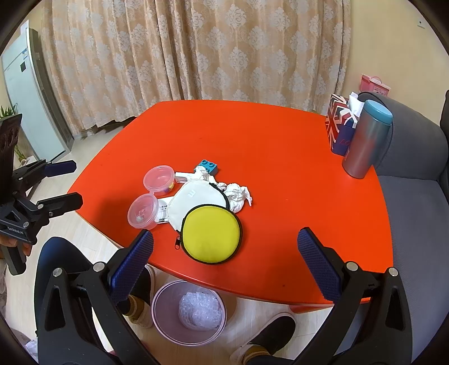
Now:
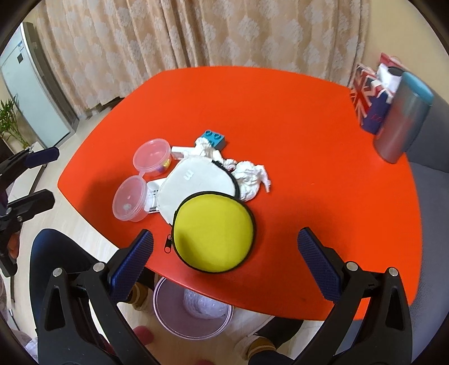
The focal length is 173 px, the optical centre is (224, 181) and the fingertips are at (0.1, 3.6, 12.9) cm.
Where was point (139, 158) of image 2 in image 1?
[148, 180]
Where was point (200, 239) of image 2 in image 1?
[202, 236]
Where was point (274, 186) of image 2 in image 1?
[255, 201]
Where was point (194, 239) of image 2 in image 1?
[198, 236]
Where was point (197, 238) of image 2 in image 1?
[200, 236]
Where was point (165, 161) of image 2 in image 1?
[170, 183]
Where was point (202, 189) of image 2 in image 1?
[203, 202]
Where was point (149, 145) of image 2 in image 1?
[156, 170]
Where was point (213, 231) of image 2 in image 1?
[211, 231]
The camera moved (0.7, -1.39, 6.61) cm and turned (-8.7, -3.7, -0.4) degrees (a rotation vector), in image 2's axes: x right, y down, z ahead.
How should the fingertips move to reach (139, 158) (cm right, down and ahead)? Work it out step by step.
In image 1: (148, 180)
Lens distortion: too large to triangulate
Depth ~ 23.3 cm
Right of the camera ~ -12.7 cm
Down from the camera ~ -3.4 cm
From the fingertips = (right, down, depth) - fingertips = (-12.7, -3.4, 23.3) - (0.1, 3.6, 12.9) = (-12.8, -7.0, 10.4) cm
Would the fingertips close on that exact spot? no
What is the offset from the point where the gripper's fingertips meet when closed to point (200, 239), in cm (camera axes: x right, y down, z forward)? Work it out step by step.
In image 1: (202, 236)
Lens distortion: small
With the camera's turn undone = (202, 236) rotated by (8.7, 3.7, 0.4) degrees = (214, 208)
Parallax in y = 208 - 239 = -31 px
Pixels from centre = 208 - 181 = 27 px
Depth = (focal length * move down - pixels from centre * move ahead) / parallax = (173 * (-1.39) - 27 * 6.61) / (-31) = (-240.47 - 178.47) / (-31) = -418.94 / (-31) = 13.5 cm
Right of the camera ~ -2.0 cm
Down from the camera ~ 4.7 cm
From the fingertips = (right, down, depth) - fingertips = (-2.0, 4.7, 13.5) - (0.1, 3.6, 12.9) = (-2.1, 1.1, 0.6) cm
Would the fingertips close on that exact spot? maybe
